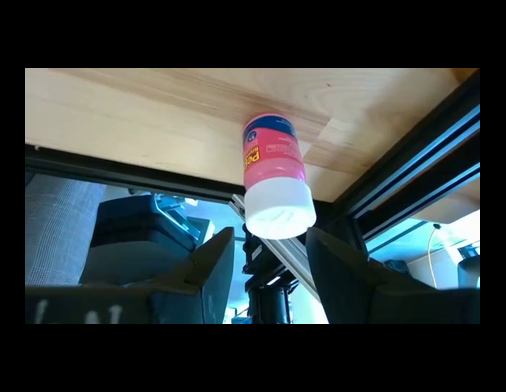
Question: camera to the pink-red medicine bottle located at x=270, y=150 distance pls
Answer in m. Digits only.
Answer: 0.140

